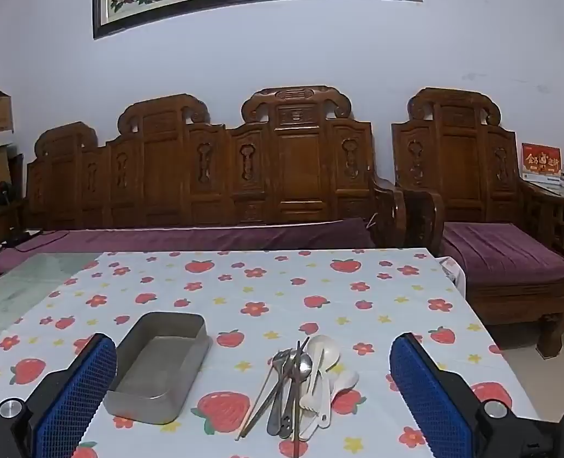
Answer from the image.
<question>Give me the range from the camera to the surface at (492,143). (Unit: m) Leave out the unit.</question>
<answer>1.432</answer>
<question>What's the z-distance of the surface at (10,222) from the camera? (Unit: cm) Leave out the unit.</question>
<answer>161.8</answer>
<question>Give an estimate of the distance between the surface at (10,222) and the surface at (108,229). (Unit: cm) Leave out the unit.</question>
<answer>76.3</answer>
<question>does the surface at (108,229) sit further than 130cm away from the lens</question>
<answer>Yes.</answer>
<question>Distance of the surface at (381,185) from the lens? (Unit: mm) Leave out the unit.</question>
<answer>1274</answer>
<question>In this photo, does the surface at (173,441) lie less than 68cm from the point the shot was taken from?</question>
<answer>Yes.</answer>
